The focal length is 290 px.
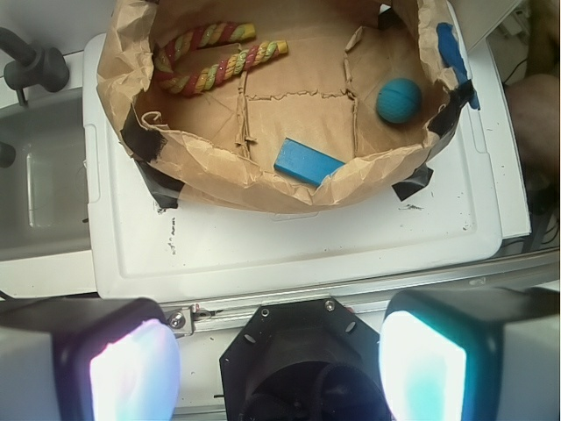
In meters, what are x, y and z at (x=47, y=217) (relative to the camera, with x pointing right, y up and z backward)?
(-0.291, -0.003, -0.368)

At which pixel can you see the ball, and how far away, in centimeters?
(399, 98), 25.2 centimeters

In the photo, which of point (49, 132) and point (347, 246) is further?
point (49, 132)

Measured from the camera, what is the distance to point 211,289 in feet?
0.920

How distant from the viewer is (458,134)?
0.936 feet

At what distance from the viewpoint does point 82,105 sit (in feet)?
1.099

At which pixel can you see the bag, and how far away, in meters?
(123, 74), 0.191 meters

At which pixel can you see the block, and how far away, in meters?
(307, 163), 0.270 meters

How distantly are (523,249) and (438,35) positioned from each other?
24.3cm

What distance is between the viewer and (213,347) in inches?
11.08

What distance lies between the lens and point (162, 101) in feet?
0.959

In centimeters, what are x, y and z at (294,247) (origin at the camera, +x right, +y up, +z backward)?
(2.7, -3.2, -28.0)

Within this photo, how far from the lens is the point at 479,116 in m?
0.286

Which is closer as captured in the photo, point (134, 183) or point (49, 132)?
point (134, 183)

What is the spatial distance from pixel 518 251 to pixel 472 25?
0.237 meters

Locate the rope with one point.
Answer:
(218, 65)

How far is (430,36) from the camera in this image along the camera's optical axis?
17.7 cm

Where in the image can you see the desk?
(288,250)

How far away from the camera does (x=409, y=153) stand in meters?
0.160

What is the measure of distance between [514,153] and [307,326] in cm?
27.9

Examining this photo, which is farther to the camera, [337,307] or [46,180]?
[46,180]

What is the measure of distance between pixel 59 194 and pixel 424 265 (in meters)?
0.447
